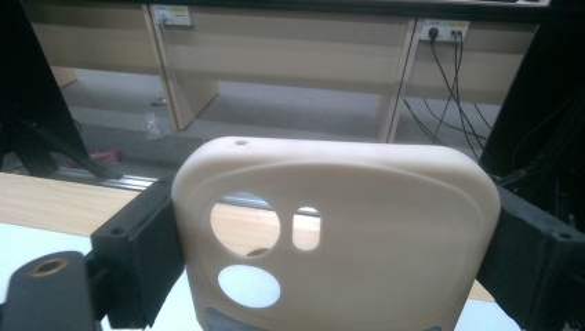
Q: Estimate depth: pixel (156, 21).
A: 138 cm
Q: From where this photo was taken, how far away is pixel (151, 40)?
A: 145 cm
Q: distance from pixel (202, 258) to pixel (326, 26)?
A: 139 cm
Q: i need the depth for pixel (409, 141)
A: 171 cm
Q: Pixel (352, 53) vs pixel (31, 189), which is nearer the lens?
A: Pixel (31, 189)
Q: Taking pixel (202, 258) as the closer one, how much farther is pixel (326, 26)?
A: 122 cm
